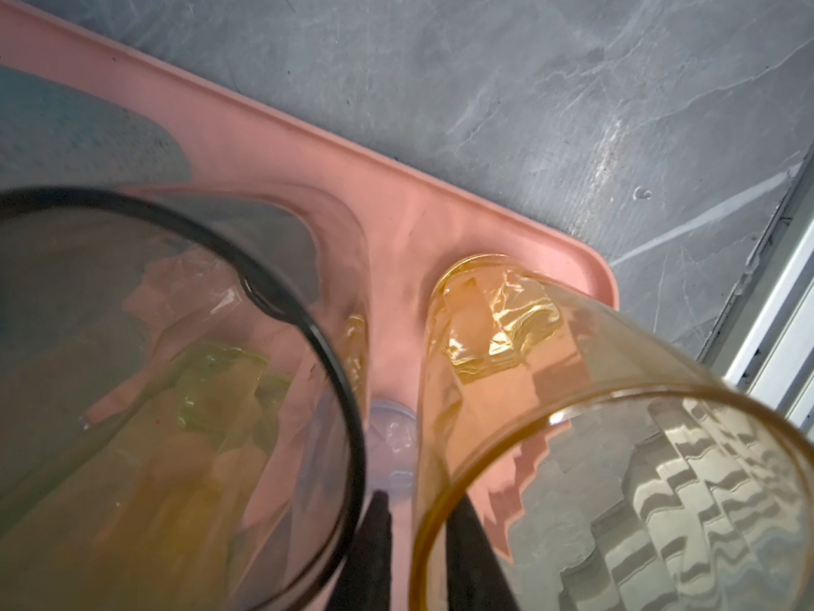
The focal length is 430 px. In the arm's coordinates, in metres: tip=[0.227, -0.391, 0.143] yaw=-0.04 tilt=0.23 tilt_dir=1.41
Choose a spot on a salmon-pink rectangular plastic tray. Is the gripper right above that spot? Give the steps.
Salmon-pink rectangular plastic tray: pixel (424, 223)
Spot straight below the gripper: (415, 318)
Error right in the image ≈ 0.004 m
Error up in the image ≈ 0.045 m
Image right, in the arm's axes = (cos(yaw), sin(yaw)) = (cos(-0.04), sin(-0.04)) = (0.999, -0.040)
Image up, in the arm's axes = (-sin(yaw), cos(yaw)) = (0.040, 0.999)
Move = error right * image right + error up * image up = 0.004 * (0.999, -0.040) + 0.045 * (0.040, 0.999) = (0.006, 0.045) m
Goal = tip + move = (0.227, -0.391) + (0.006, 0.045) = (0.233, -0.346) m
Length of the move = sqrt(0.006^2 + 0.045^2) = 0.045 m
Lined up (within 0.02 m)? 0.045 >= 0.02, so no
